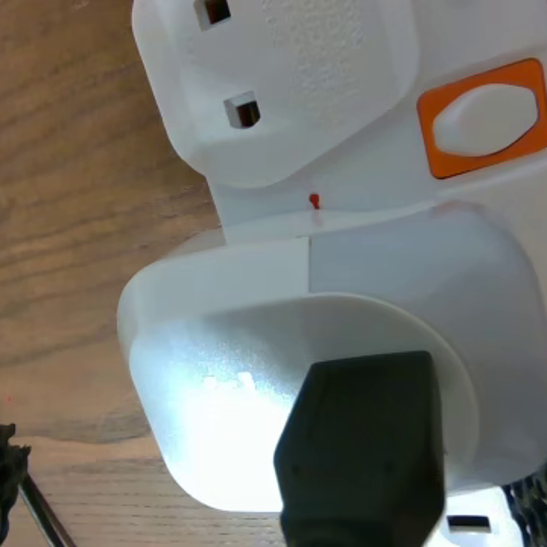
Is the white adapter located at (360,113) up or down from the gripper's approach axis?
Move up.
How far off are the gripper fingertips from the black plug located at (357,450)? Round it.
5cm, roughly.
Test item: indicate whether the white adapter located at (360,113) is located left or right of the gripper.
Looks like right.
